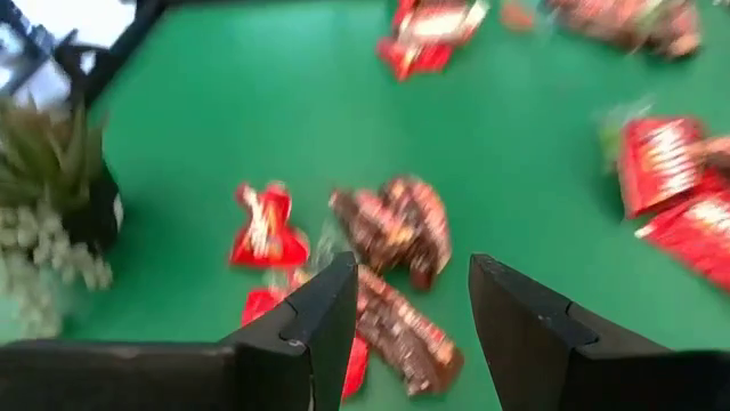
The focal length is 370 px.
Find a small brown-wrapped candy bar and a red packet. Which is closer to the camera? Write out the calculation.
Small brown-wrapped candy bar: at (416, 348), depth ≈ 20.6 cm
Red packet: at (659, 175), depth ≈ 24.6 cm
Compare the depths: 20.6 < 24.6
Closer to the camera: small brown-wrapped candy bar
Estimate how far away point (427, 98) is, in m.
0.365
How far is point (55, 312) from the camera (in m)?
0.254
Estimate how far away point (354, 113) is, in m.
0.363
